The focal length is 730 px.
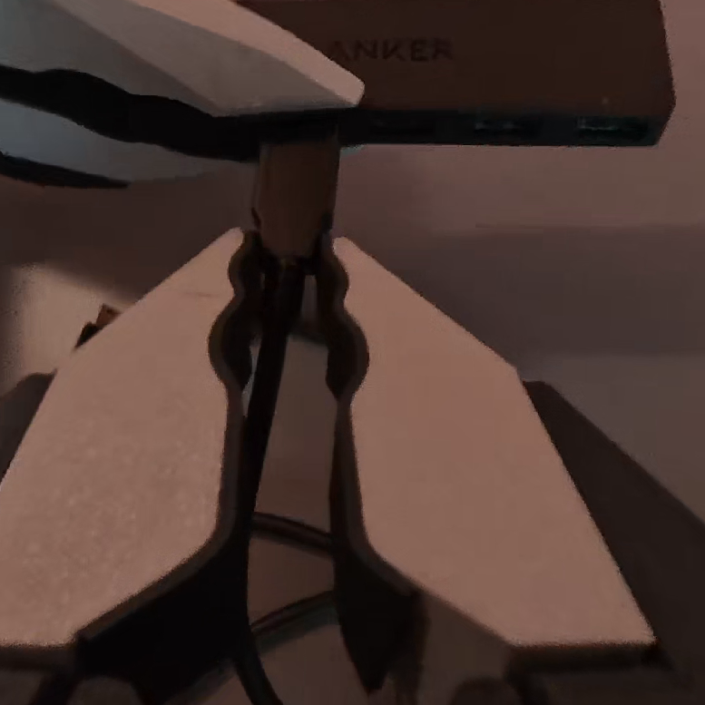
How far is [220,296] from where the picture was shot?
0.110 metres

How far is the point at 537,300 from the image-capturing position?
199 mm

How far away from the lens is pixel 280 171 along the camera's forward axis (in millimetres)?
141

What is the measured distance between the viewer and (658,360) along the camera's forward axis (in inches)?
7.49

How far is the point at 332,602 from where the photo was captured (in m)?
0.177

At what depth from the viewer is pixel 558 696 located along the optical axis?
0.064m

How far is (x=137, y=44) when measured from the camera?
13.1 cm
